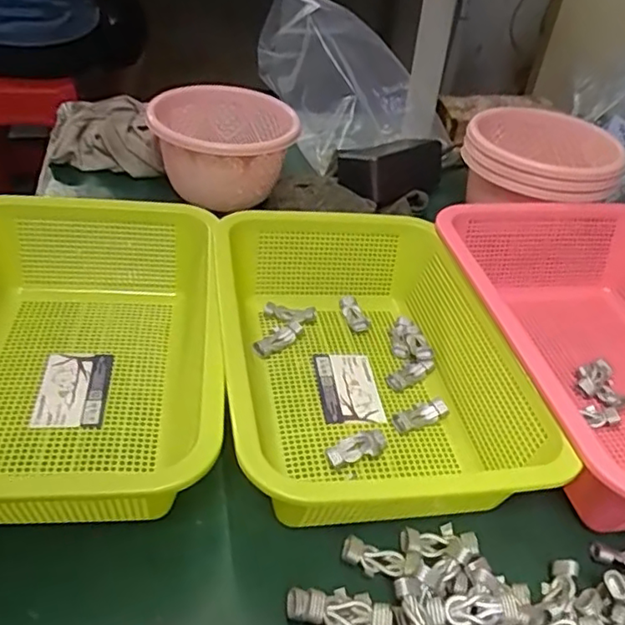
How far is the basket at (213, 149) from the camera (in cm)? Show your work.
Edge pixels: (147, 125), (300, 125)
Actual size ~ 15.7 cm
Size in pixels = 300 - 147 = 153 px
Focal length ~ 610 px
Depth = focal length * actual size / size in pixels = 610 * 15.7 / 153 = 62.6 cm
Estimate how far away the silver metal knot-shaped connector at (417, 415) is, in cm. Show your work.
Edge pixels: (394, 426), (447, 406)
Actual size ~ 4.0 cm
Size in pixels = sqrt((447 - 394)**2 + (426 - 406)**2) = 57 px
Depth = focal length * actual size / size in pixels = 610 * 4.0 / 57 = 42.8 cm
